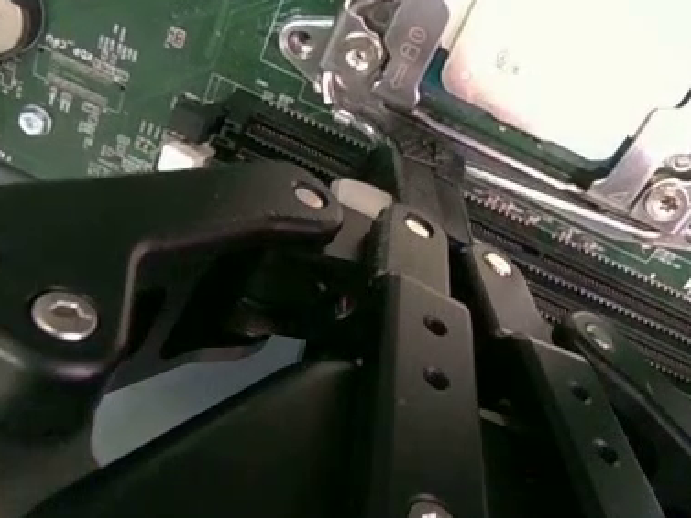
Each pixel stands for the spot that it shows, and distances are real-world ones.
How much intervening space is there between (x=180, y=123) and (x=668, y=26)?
3.70 inches

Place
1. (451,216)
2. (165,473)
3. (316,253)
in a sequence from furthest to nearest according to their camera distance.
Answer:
(451,216) > (316,253) > (165,473)

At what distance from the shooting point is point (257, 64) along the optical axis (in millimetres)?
154

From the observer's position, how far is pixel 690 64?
13.0 cm

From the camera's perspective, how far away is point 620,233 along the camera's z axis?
0.516 feet

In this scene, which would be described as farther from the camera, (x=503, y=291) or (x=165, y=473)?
(x=503, y=291)

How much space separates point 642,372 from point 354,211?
0.053m

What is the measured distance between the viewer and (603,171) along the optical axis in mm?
146

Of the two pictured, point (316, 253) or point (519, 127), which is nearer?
point (316, 253)

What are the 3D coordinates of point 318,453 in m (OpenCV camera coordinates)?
(-0.003, 0.020, 0.076)

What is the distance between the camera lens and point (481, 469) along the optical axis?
7.3cm

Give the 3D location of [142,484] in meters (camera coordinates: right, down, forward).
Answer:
(-0.017, 0.019, 0.064)

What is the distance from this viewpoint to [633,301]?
166mm

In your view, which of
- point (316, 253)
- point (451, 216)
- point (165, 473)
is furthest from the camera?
point (451, 216)

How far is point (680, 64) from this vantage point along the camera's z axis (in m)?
0.130

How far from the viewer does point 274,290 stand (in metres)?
0.107

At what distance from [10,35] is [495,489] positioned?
0.137 metres

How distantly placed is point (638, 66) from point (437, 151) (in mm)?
42

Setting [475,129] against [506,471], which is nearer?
[506,471]

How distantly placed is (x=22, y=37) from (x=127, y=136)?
3.0 centimetres

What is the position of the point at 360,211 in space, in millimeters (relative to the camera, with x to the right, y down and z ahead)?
(3, -8, 124)

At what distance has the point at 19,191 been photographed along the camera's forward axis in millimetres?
82

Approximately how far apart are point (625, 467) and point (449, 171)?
3.14 inches
